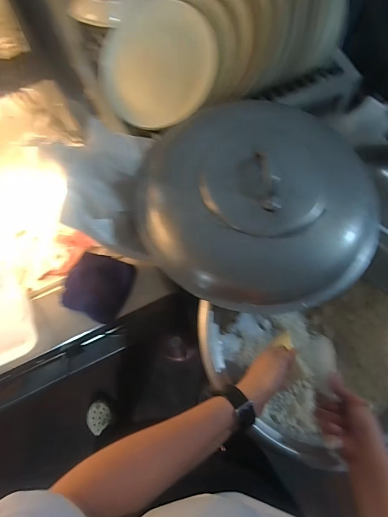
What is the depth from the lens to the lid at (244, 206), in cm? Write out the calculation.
Edges: (135, 206), (379, 206)
Physical size parallel to the image plane ~ 40.8 cm
Apparent size = 379 - 135 = 244 px
Focal length ~ 320 px
Distance = focal length * physical size / apparent size = 320 * 40.8 / 244 = 53.5 cm
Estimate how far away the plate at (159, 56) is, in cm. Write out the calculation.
Edges: (158, 0), (158, 130)
Physical size parallel to the image plane ~ 25.4 cm
Apparent size = 130 - 0 = 130 px
Distance = focal length * physical size / apparent size = 320 * 25.4 / 130 = 62.5 cm
